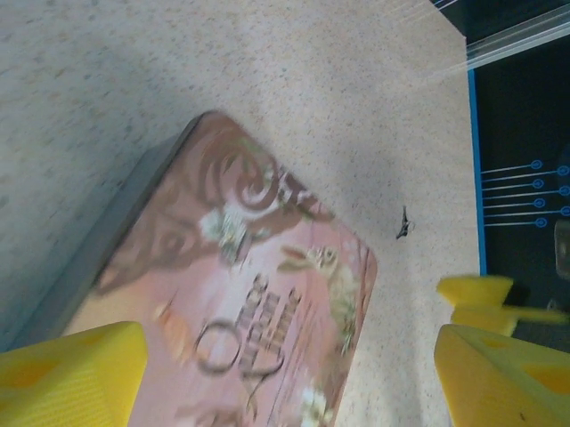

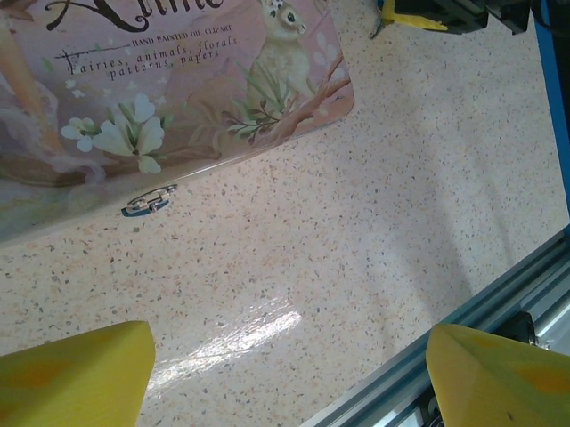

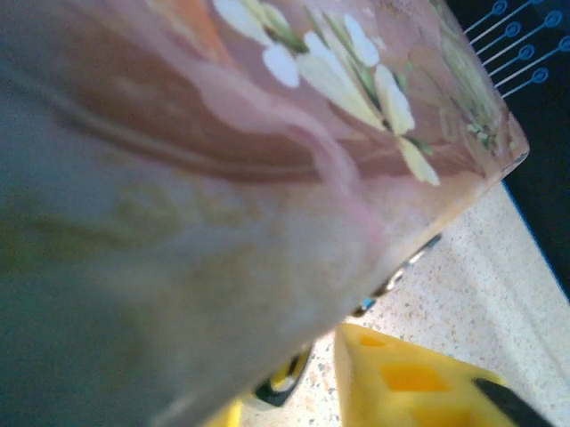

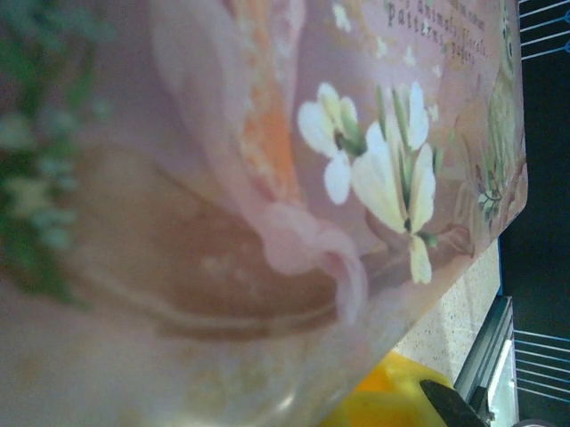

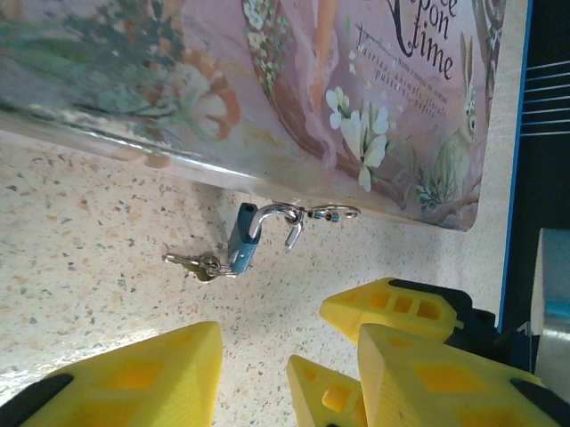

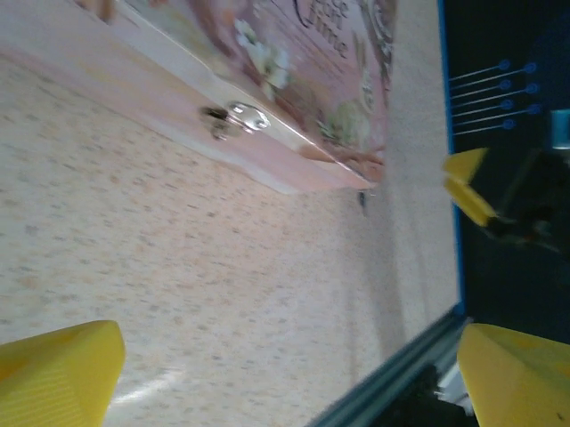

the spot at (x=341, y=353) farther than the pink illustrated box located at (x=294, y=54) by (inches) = 6.5
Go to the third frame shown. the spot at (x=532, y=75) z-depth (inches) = 18.3
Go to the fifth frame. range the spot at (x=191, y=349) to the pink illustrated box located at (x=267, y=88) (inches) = 2.5
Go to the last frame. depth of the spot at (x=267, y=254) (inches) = 10.9
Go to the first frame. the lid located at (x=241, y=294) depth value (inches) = 7.3
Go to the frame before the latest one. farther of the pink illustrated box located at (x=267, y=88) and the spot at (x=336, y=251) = spot at (x=336, y=251)
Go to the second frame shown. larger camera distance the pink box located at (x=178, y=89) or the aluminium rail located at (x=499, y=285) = aluminium rail
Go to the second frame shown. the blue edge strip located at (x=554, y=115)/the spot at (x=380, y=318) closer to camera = spot at (x=380, y=318)
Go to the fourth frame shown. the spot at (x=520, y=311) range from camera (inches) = 22.1
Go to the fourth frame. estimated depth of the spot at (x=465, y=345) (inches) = 14.8
